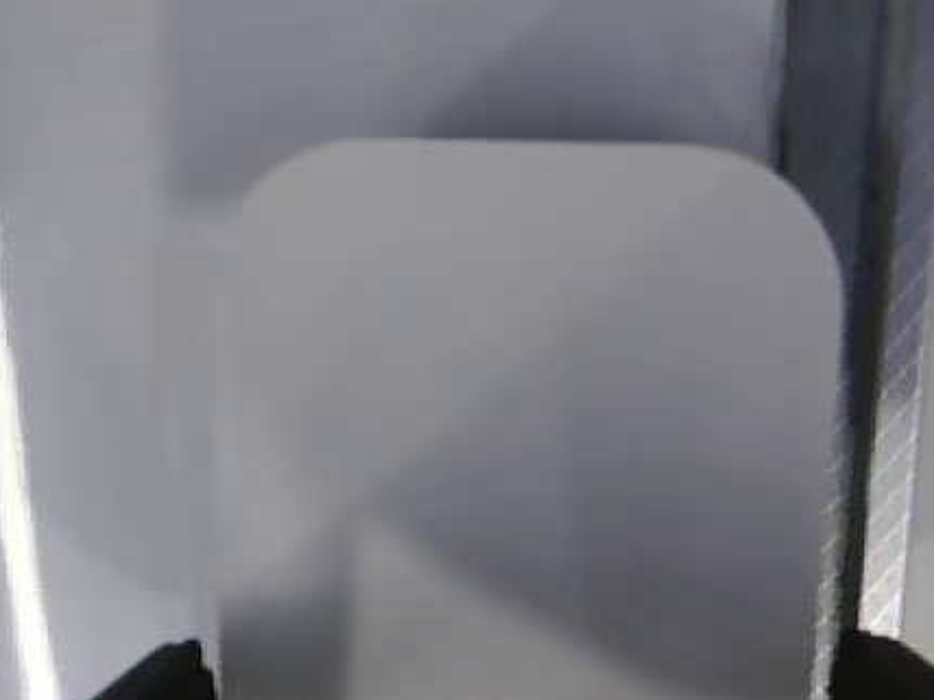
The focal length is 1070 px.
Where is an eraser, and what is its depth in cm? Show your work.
Pixel: (535, 498)
Edge pixels: (223, 590), (823, 600)
Apparent span = sqrt((823 - 223)**2 + (600 - 590)**2) = 600 px
True span ~ 6.1 cm
Depth = focal length * true span / apparent span = 1070 * 6.1 / 600 = 10.9 cm
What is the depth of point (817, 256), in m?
0.100
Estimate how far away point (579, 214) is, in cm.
10.3
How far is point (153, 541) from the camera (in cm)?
14.8
